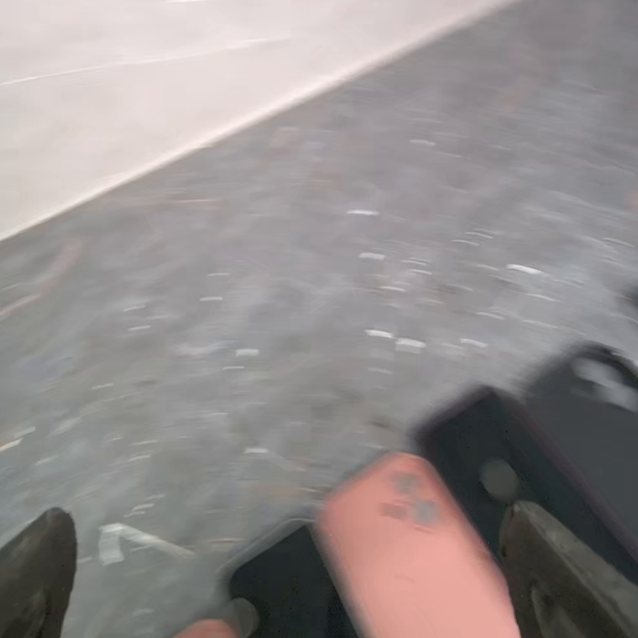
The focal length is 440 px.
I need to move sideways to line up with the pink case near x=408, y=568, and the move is 7.2 cm to the right.
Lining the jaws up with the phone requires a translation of 0.1 cm to the right and 18.2 cm down.
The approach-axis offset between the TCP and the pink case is 9.9 cm.
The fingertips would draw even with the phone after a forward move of 9.3 cm.
